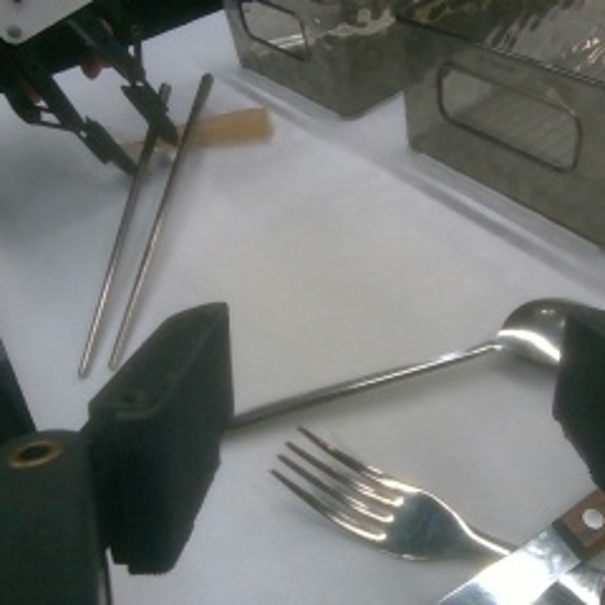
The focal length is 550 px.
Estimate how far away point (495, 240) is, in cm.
26.8
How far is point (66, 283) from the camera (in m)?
0.292
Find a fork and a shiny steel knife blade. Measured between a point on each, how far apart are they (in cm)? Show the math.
Fork: pixel (394, 515), depth ≈ 18.3 cm
Shiny steel knife blade: pixel (540, 576), depth ≈ 15.8 cm
Offset in the image plane ≈ 4.1 cm
Depth offset = 18.3 − 15.8 = 2.5 cm
Straight-line distance = √(offset in the image plane² + depth offset²) = √(4.1² + 2.5²) = 4.8 cm
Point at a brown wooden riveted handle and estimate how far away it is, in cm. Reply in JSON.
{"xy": [591, 523], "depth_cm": 16.3}
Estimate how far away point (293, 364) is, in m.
0.234
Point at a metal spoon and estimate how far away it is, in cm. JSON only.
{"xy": [528, 336], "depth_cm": 21.4}
